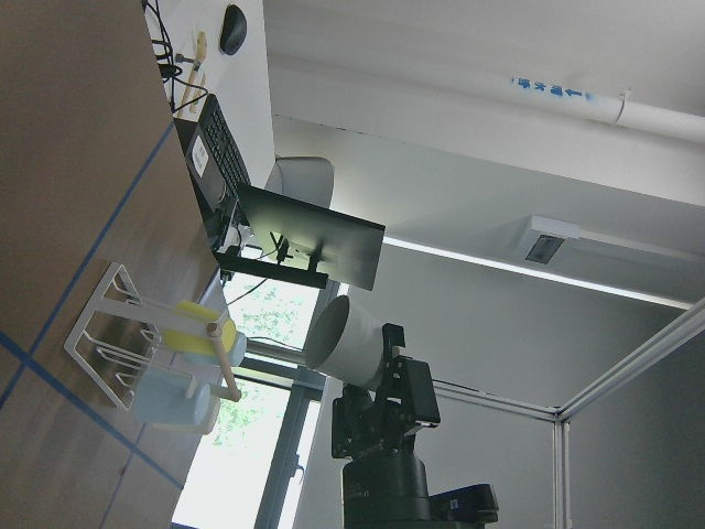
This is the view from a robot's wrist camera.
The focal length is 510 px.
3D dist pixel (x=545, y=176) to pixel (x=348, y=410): 2112 millimeters.
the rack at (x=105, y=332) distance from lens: 713 millimeters.
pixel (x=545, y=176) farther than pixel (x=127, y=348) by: 1550 millimeters.
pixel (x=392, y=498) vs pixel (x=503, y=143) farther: Pixel (x=503, y=143).
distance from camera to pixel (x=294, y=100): 2430 millimeters.
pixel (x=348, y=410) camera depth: 509 millimeters.
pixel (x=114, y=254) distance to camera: 694 millimeters.
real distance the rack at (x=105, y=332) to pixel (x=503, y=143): 2084 millimeters.
